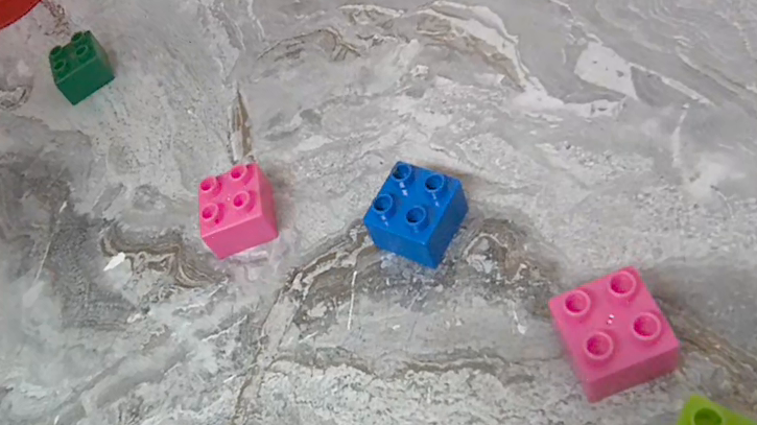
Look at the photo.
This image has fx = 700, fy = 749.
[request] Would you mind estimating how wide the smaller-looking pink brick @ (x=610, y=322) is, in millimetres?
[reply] 34
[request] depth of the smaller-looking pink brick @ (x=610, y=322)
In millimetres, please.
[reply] 243
